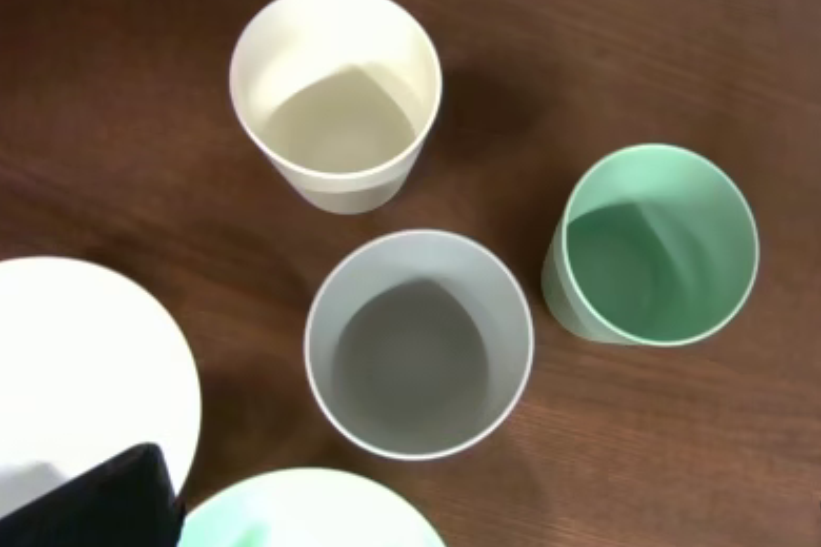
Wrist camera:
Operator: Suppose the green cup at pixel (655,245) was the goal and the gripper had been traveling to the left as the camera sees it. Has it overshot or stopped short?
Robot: overshot
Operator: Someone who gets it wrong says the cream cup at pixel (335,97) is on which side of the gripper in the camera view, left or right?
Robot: right
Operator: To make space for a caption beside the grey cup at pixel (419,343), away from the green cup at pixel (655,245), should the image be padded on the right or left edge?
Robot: left
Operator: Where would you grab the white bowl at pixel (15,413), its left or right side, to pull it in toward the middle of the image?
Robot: right
